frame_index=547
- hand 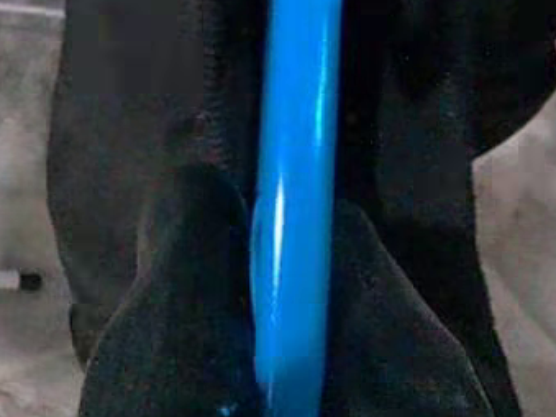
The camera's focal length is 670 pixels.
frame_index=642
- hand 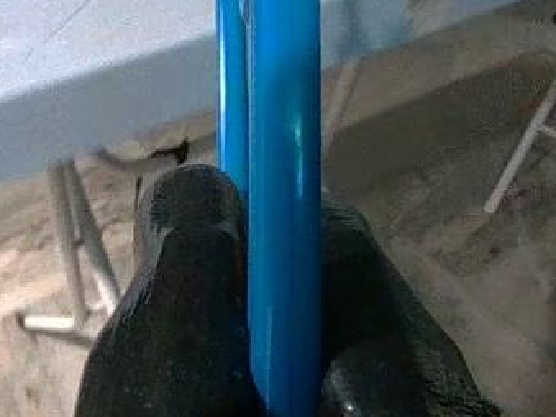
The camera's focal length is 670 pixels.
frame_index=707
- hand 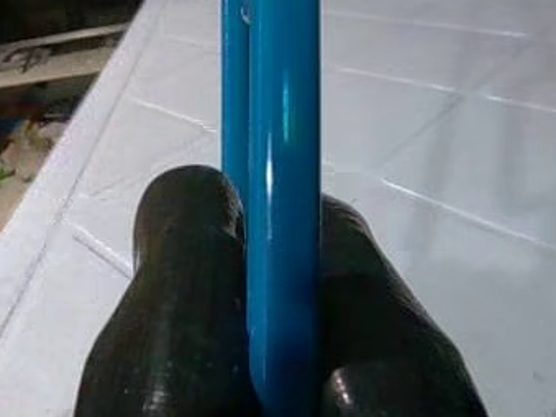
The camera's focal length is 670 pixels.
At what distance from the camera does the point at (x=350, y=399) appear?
62mm.
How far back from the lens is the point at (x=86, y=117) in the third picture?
423mm.
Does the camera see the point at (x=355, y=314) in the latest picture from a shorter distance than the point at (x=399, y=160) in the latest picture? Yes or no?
Yes.
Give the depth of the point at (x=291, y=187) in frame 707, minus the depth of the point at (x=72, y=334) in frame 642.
-1030mm.
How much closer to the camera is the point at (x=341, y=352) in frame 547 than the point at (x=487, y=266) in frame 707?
178mm.
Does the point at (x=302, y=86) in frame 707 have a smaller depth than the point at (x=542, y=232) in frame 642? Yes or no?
Yes.
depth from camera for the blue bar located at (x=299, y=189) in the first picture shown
64mm.
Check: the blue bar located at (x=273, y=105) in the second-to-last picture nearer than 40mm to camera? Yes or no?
No.
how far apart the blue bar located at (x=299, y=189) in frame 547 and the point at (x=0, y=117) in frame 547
1170mm.
